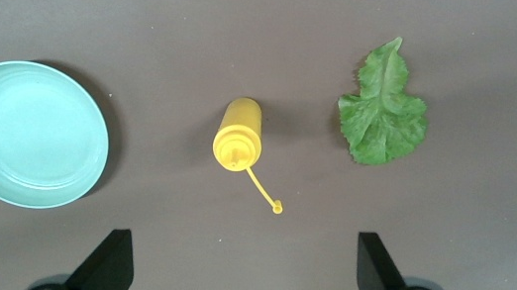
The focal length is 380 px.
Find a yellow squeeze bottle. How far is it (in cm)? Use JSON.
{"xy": [237, 146], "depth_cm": 36.2}
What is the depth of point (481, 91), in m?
0.510
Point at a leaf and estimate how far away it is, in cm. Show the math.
Pixel: (384, 124)
Edges: (341, 118), (406, 94)
Size in pixels = √((406 - 341)² + (118 - 94)²) = 69 px
Physical size ≈ 8.7 cm
Depth = focal length × physical size / size in pixels = 380 × 8.7 / 69 = 47.9 cm
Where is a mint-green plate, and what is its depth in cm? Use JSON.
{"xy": [32, 137], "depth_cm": 50.5}
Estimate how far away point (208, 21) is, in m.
0.481
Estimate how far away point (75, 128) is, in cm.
50.3
